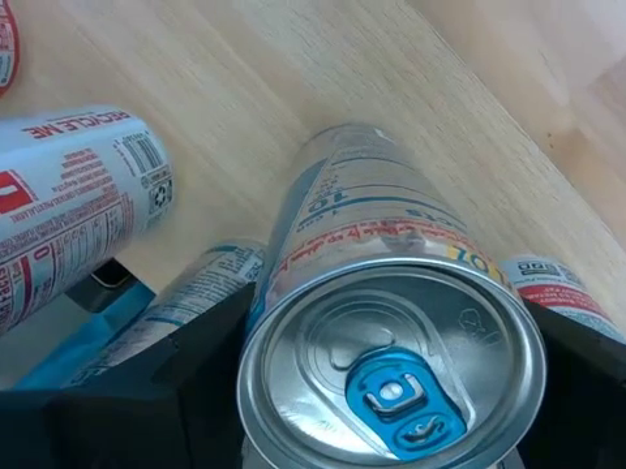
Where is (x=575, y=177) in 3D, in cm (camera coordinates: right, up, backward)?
(14.4, 3.1, -22.2)

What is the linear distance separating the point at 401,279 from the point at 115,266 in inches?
8.62

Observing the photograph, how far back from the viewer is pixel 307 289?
6.7 centimetres

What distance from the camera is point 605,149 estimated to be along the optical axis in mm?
214

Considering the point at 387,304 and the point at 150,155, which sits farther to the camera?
the point at 150,155

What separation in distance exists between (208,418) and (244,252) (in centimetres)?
14.3

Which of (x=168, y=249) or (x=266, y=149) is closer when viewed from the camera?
(x=266, y=149)

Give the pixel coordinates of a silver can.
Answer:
(387,352)

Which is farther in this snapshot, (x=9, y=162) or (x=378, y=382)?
(x=9, y=162)

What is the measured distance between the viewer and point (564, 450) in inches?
2.71

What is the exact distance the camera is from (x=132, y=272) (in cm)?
24.9

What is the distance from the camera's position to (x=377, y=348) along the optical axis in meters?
0.071

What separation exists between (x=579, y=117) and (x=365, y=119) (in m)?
0.117

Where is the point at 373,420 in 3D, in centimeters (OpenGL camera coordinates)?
(1.0, -3.1, -7.0)

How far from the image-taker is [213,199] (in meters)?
0.218

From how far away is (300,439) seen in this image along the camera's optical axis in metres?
0.075

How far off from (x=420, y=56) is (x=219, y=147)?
10.1 centimetres

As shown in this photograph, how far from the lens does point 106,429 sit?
45 mm
